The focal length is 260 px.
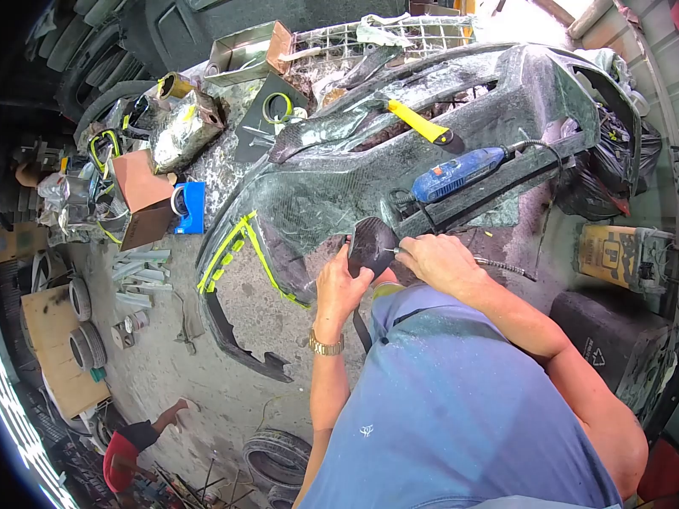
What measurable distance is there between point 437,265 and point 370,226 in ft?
0.448

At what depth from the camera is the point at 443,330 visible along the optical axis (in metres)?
0.356

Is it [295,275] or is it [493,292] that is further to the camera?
[295,275]

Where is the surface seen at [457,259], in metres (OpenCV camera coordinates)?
(0.160, 0.007, 0.329)

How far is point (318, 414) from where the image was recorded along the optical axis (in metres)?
0.378

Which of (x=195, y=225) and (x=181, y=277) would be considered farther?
(x=181, y=277)

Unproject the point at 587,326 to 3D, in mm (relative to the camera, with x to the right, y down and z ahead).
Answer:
(1194, 365, 798)

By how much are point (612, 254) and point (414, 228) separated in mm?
1263

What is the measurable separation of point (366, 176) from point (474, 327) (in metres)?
0.305

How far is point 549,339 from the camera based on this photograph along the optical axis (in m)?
0.272

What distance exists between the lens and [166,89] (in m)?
0.639

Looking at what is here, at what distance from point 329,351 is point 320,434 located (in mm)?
155

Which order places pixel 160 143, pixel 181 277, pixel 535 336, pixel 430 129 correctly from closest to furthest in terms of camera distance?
pixel 535 336 < pixel 430 129 < pixel 160 143 < pixel 181 277

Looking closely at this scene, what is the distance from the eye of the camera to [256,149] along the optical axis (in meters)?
0.658

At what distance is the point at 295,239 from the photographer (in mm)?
564

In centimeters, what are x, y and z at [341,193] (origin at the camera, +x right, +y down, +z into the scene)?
(0.3, -11.0, 46.1)

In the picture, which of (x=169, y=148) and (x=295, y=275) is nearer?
(x=295, y=275)

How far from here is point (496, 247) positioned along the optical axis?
4.145 feet

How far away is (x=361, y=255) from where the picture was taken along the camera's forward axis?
1.376 ft

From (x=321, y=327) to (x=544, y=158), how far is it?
22.26 inches

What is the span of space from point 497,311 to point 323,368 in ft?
0.898

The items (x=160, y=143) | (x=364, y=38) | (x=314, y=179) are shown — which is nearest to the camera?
(x=314, y=179)

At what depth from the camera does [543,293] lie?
1226 millimetres
